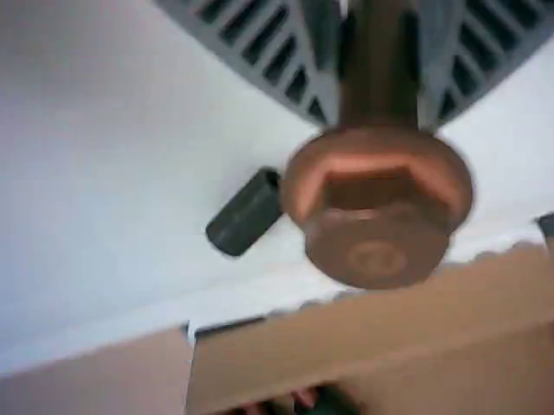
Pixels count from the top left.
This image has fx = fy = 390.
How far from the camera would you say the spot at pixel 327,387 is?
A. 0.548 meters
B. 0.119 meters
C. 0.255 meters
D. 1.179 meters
C

